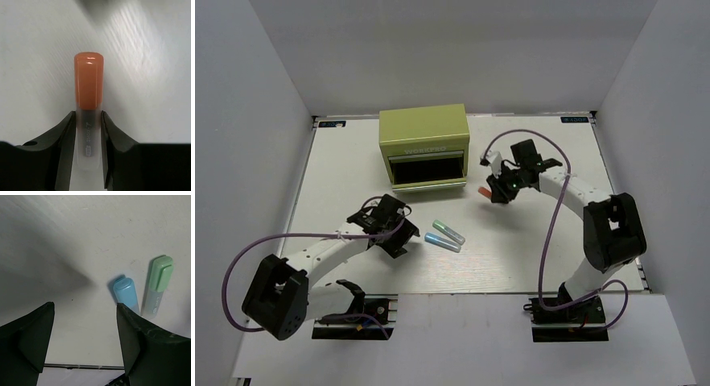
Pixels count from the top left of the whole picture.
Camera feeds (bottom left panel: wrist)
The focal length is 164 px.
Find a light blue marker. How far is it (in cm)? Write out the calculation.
Position in the image: (125, 294)
Endpoints: (116, 299), (136, 294)
Apparent span = sqrt((136 - 116)^2 + (299 - 294)^2) = 21 px
Actual span ≈ 2.5 cm
Distance from the camera = focal length * actual span / apparent span = 164 * 2.5 / 21 = 19.5 cm
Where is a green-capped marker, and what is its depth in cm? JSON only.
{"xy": [159, 284], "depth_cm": 19.9}
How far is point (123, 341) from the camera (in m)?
0.118
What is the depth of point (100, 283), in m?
0.182
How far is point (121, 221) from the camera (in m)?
0.141
